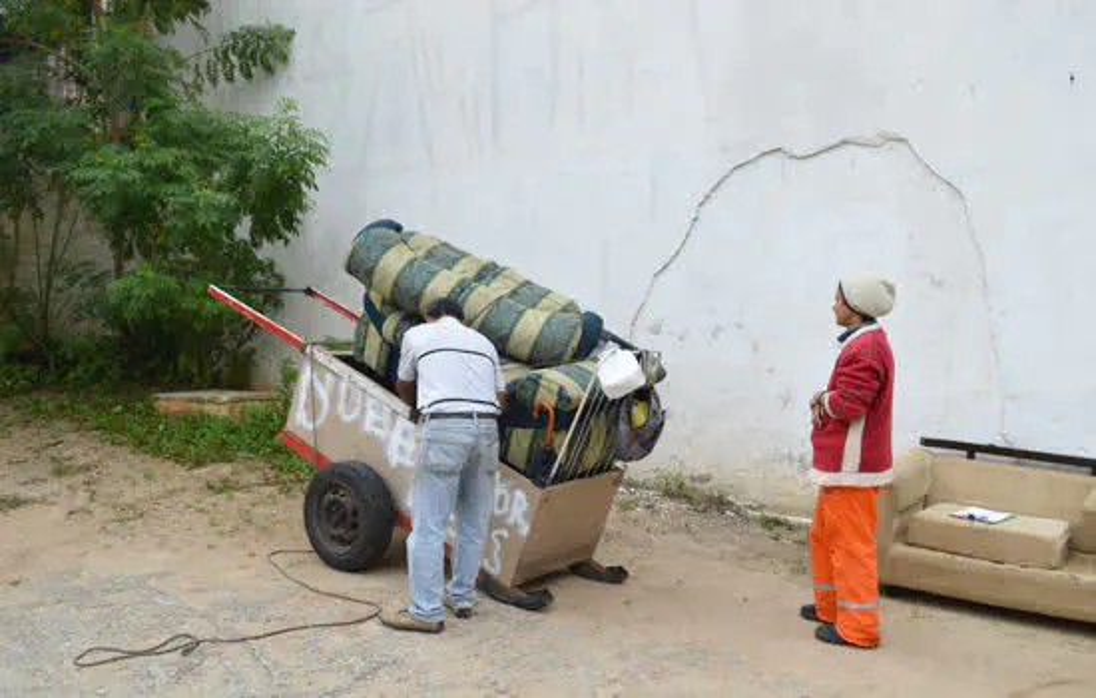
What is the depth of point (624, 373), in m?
4.77
